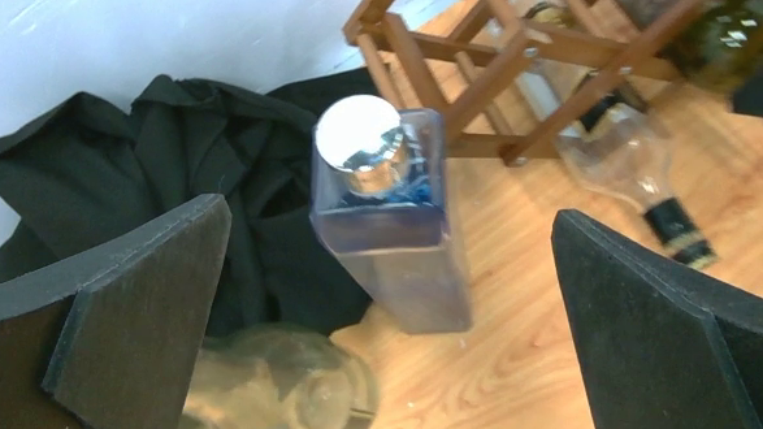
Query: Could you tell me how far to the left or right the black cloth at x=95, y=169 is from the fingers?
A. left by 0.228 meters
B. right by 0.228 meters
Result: A
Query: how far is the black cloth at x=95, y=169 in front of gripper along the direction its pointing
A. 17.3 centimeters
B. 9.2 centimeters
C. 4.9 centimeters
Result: A
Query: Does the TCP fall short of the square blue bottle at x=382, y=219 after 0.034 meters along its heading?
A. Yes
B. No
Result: A
